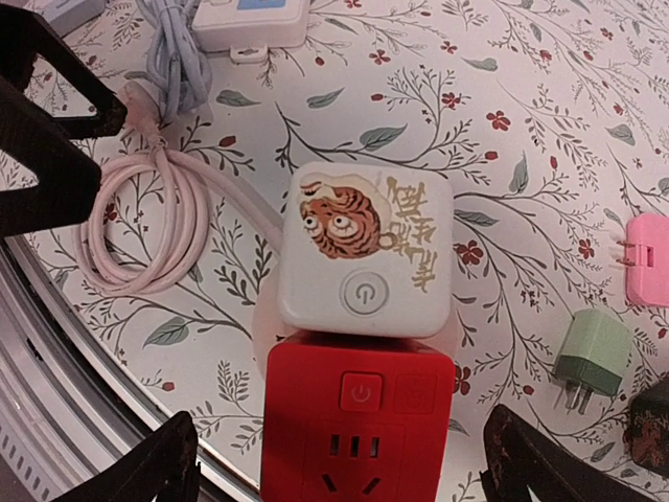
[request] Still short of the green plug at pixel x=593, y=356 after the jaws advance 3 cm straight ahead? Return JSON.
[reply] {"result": true}
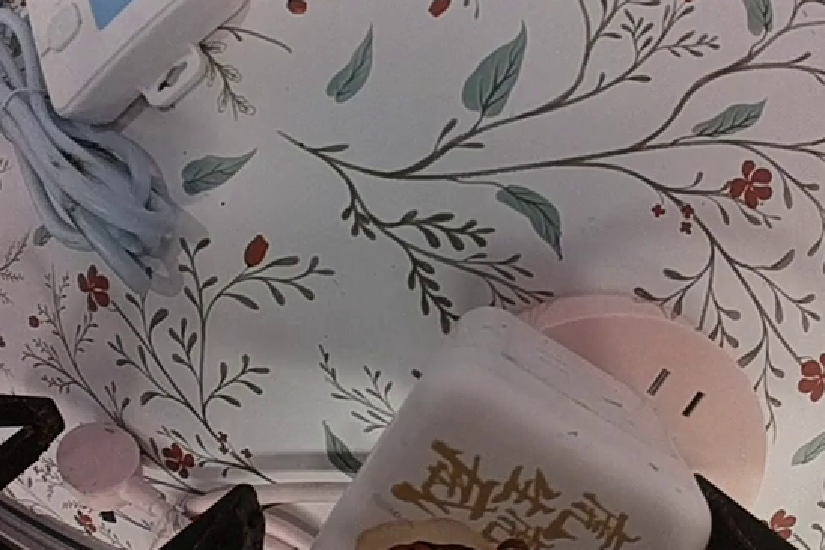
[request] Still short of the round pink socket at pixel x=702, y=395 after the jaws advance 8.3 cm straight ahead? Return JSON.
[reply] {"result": false}
